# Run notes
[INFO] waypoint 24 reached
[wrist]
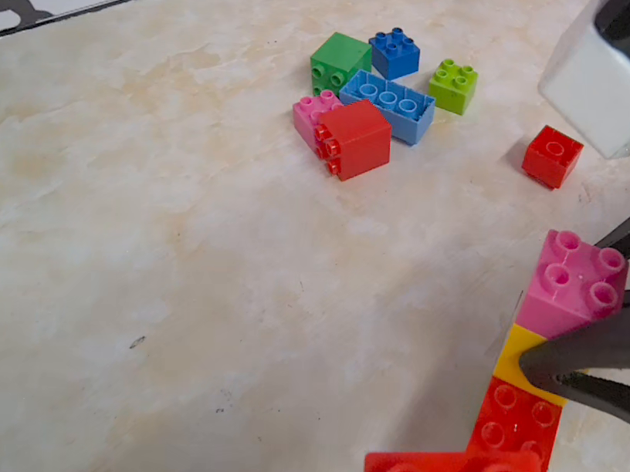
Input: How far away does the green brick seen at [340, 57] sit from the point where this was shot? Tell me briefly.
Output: 0.394 m from the camera.
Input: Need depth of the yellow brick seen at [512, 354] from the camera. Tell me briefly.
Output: 0.187 m or so.
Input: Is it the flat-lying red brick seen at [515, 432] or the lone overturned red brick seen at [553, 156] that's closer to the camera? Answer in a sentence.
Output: That's the flat-lying red brick.
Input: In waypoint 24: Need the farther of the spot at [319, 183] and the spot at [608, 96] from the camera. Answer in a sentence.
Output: My answer is the spot at [319, 183].
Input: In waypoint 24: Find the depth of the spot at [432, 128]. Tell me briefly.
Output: About 0.391 m from the camera.
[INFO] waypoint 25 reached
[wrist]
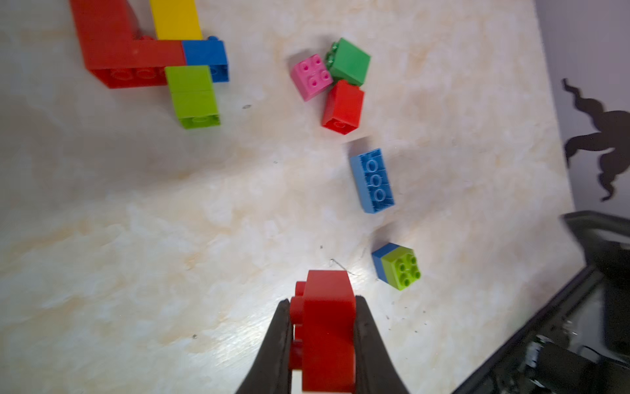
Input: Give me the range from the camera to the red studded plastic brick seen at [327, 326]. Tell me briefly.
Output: Maybe 0.077 m.
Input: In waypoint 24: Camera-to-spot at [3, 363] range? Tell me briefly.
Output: Roughly 0.295 m from the viewpoint.
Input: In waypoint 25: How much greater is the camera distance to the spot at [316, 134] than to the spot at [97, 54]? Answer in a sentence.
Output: It's 0.094 m deeper.
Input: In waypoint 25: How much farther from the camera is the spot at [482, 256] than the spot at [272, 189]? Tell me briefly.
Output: Around 0.113 m, I think.
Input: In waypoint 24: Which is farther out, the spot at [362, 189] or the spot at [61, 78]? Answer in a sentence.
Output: The spot at [61, 78] is farther.
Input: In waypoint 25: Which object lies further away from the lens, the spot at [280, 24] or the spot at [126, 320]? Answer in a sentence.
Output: The spot at [280, 24] is further away.
